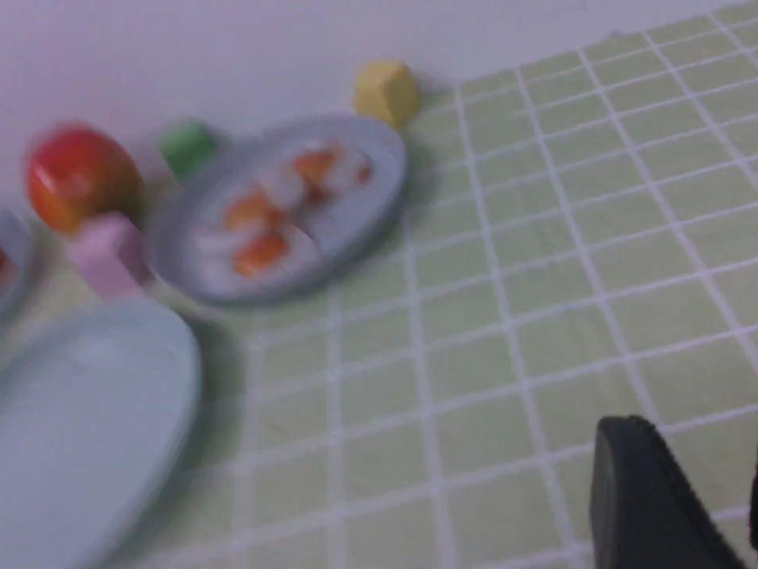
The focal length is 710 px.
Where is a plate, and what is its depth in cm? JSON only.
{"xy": [349, 220], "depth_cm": 45.7}
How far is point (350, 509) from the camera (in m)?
0.306
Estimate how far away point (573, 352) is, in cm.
32.7
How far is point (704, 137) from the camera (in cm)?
41.5
